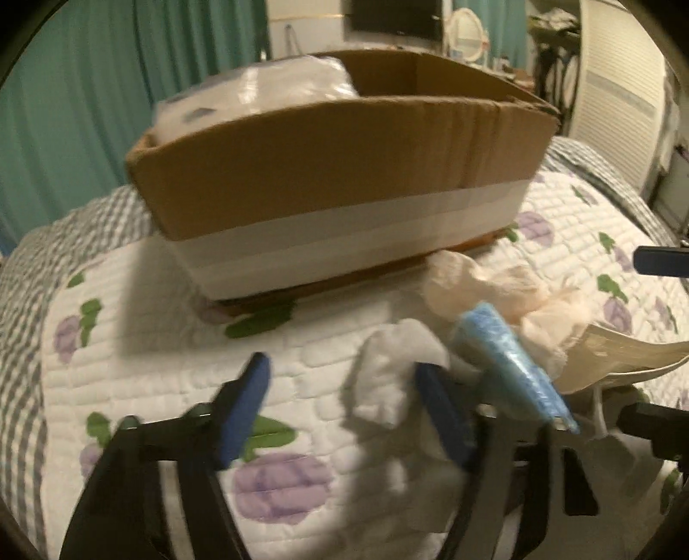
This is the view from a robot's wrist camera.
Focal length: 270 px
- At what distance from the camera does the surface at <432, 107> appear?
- Roughly 7.5 cm.
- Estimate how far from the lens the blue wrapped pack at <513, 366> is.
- Roughly 7.8 cm.
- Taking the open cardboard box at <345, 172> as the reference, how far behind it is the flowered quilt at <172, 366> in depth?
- Roughly 3.8 cm.
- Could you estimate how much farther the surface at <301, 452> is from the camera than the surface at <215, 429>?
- Roughly 4.1 cm.
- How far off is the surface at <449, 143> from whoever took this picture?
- Roughly 8.9 cm.
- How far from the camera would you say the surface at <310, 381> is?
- Roughly 12.8 cm.
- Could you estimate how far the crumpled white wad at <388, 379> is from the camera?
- Roughly 11.5 cm.
